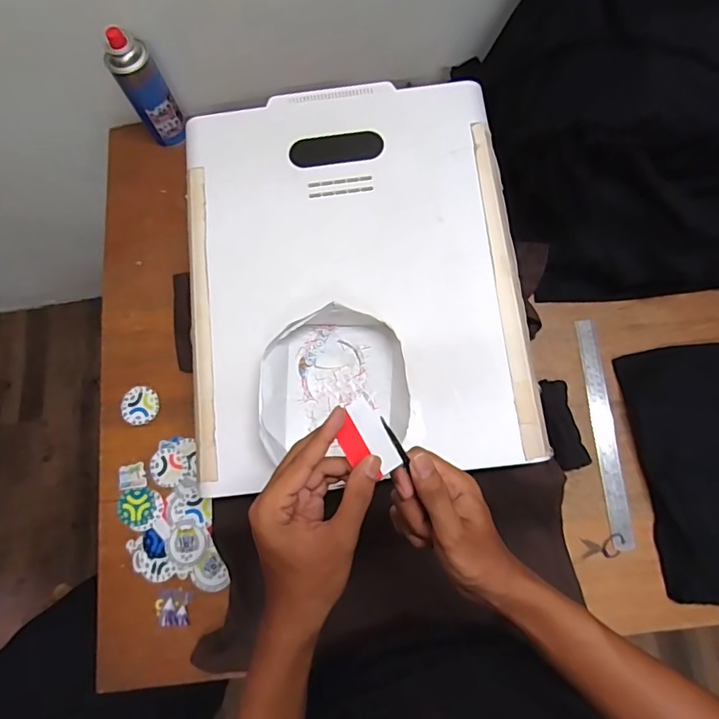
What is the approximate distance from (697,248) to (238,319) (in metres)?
0.595

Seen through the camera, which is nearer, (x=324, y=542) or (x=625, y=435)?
(x=324, y=542)

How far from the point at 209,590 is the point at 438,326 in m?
0.480

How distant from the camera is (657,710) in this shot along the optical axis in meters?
0.348

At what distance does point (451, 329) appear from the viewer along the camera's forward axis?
581 mm

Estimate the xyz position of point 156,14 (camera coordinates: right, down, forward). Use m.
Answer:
(-0.315, -0.536, 0.765)

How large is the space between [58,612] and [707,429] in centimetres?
170.2

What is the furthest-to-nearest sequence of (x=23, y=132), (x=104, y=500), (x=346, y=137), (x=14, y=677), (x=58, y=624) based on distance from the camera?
(x=23, y=132) > (x=58, y=624) > (x=14, y=677) > (x=104, y=500) > (x=346, y=137)

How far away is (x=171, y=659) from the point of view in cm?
65.9

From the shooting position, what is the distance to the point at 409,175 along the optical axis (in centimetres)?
62.9

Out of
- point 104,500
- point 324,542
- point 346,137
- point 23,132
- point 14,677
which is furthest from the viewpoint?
point 23,132

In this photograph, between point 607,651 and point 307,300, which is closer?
point 607,651

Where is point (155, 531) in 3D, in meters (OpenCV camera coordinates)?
(-0.290, 0.245, 0.701)

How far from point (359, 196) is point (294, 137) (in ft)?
0.400

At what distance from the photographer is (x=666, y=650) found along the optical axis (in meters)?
1.276

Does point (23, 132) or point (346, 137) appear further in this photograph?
point (23, 132)

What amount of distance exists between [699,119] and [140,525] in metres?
0.860

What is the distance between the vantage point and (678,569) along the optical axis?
2.121 ft

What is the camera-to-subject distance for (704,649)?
50.74 inches

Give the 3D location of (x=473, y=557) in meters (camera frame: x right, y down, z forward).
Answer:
(0.085, 0.147, 0.365)

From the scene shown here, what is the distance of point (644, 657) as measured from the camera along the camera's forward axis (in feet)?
1.197

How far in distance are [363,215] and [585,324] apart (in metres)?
0.382

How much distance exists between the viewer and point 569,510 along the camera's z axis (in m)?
0.682
